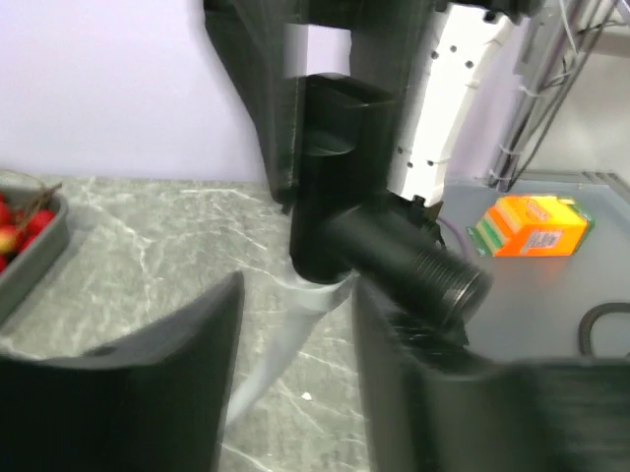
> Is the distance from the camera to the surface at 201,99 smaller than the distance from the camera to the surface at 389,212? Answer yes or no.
no
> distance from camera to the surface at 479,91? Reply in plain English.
The z-distance from the camera to the surface at 479,91 is 68.1 cm.
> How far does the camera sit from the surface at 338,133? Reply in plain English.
The depth of the surface at 338,133 is 9.9 cm.
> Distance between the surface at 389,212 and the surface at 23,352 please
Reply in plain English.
The straight-line distance between the surface at 389,212 and the surface at 23,352 is 50.3 cm.
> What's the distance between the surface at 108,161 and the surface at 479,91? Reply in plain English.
Taking depth into account, the surface at 108,161 and the surface at 479,91 are 71.6 cm apart.
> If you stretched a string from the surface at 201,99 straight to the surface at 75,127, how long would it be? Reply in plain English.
The real-world distance between the surface at 201,99 and the surface at 75,127 is approximately 25.3 cm.
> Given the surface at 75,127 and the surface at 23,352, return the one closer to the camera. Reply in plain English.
Of the surface at 75,127 and the surface at 23,352, the one in front from the camera's view is the surface at 23,352.
